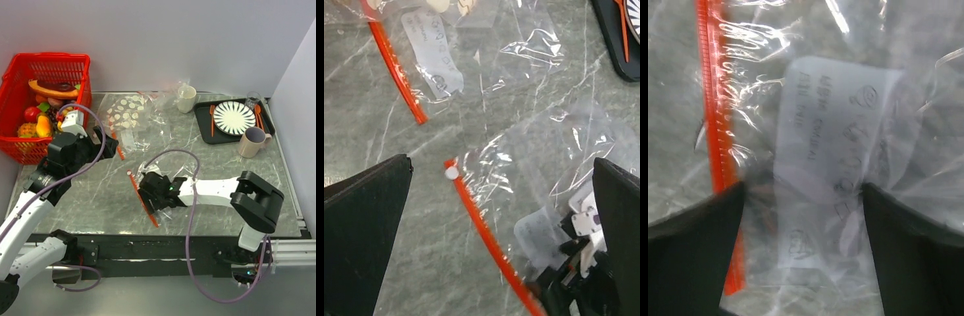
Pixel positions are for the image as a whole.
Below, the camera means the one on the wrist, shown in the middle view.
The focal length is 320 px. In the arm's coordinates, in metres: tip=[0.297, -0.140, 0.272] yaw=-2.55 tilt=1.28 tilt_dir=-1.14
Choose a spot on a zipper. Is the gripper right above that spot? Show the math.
Zipper: at (482, 230)
Spot straight below the gripper: (403, 211)
Gap right in the image ≈ 0.098 m
Gap up in the image ≈ -0.016 m
Image right, in the arm's axes = (cos(yaw), sin(yaw)) = (cos(-2.55), sin(-2.55)) = (-0.830, -0.558)
Image up, in the arm's axes = (-sin(yaw), cos(yaw)) = (0.558, -0.830)
Move = gap right · image right + gap up · image up = 0.098 · (-0.830, -0.558) + (-0.016) · (0.558, -0.830) = (-0.090, -0.041) m
Target = tip + move = (0.297, -0.140) + (-0.090, -0.041) = (0.207, -0.181) m
Distance to move = √((-0.090)² + (-0.041)²) = 0.099 m
Lined up (within 0.02 m)? 0.099 ≥ 0.02, so no
